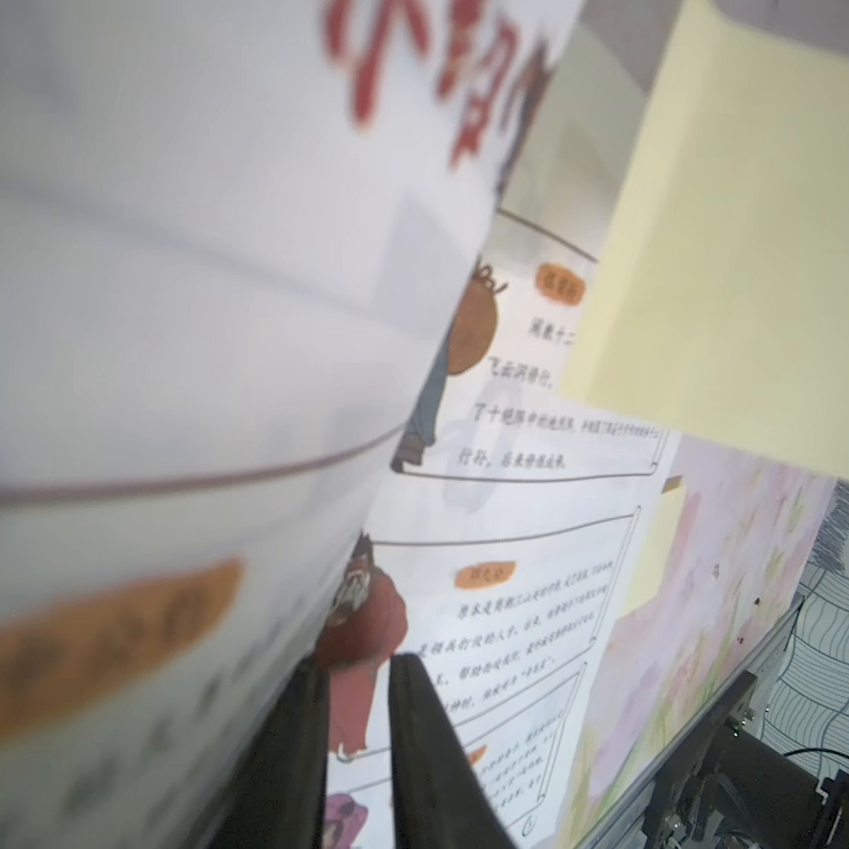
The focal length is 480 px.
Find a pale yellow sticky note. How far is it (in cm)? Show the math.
Pixel: (662, 528)
Edges: (637, 607), (680, 477)
Span in the image = sqrt((680 - 637)^2 + (607 - 477)^2) = 137 px
True span: about 5.4 cm
Depth = focal length * true span / span in the image = 480 * 5.4 / 137 = 18.9 cm
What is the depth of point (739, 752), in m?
0.36
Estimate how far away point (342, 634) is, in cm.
10.3
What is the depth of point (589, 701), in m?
0.20
